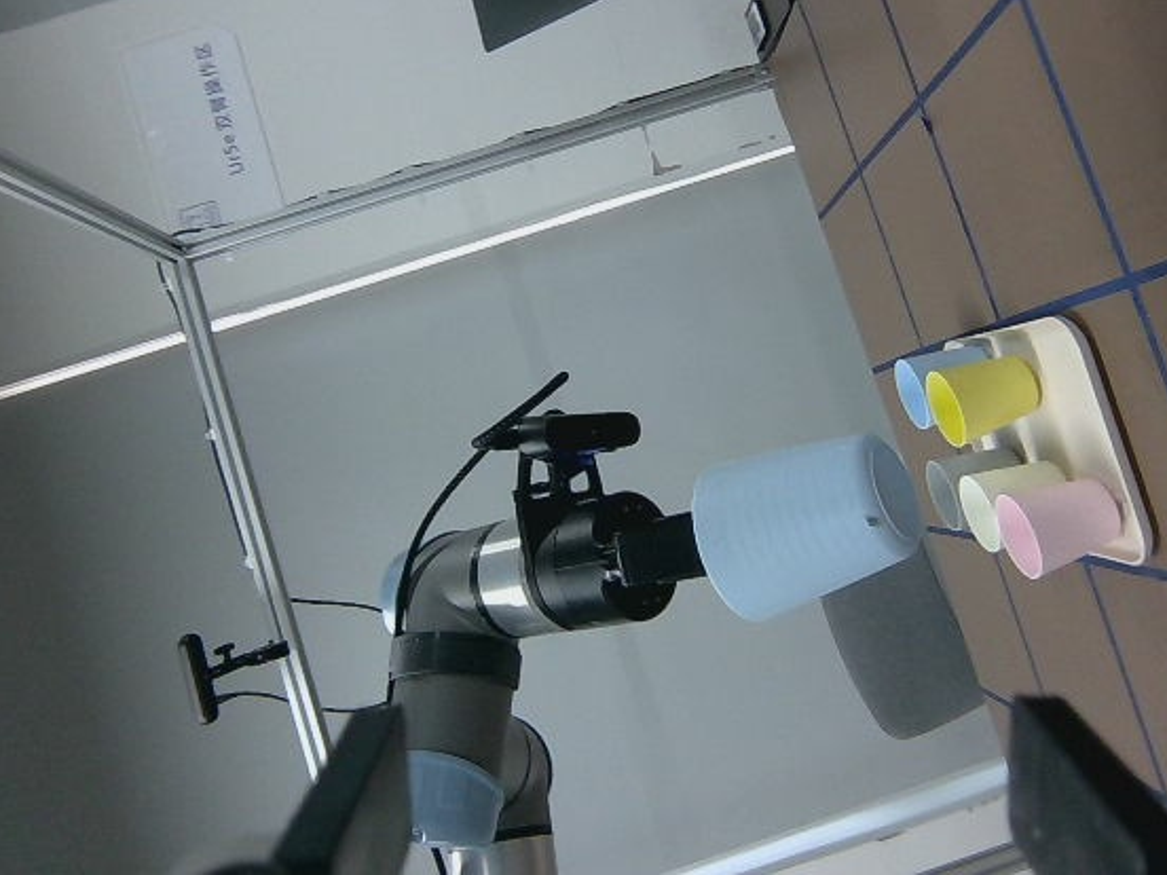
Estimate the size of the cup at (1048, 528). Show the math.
Physical size ≈ 10.2 cm
Opposite edges: (1002, 540), (1119, 511)
Size in pixels = sqrt((1119 - 1002)^2 + (540 - 511)^2) = 121 px
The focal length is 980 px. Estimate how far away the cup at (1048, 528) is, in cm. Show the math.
Distance from the camera = focal length * physical size / size in pixels = 980 * 10.2 / 121 = 82.6 cm
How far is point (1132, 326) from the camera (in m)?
0.74
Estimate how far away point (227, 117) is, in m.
2.63
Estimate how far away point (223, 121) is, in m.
2.63
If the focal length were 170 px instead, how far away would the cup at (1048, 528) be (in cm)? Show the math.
Distance from the camera = focal length * physical size / size in pixels = 170 * 10.2 / 121 = 14.3 cm
